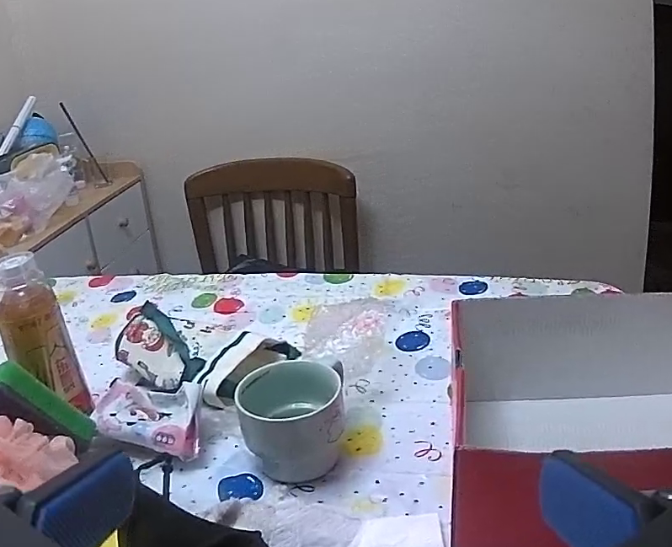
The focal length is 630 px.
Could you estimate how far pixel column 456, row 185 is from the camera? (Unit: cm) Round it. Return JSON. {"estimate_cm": 148}
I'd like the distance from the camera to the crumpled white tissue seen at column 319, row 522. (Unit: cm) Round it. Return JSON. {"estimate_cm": 42}
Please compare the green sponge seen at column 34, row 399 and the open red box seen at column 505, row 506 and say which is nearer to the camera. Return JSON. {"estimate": "open red box"}
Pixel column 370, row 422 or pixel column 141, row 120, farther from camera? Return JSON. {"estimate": "pixel column 141, row 120"}
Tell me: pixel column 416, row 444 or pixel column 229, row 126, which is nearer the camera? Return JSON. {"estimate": "pixel column 416, row 444"}
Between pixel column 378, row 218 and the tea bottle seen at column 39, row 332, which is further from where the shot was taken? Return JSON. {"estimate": "pixel column 378, row 218"}
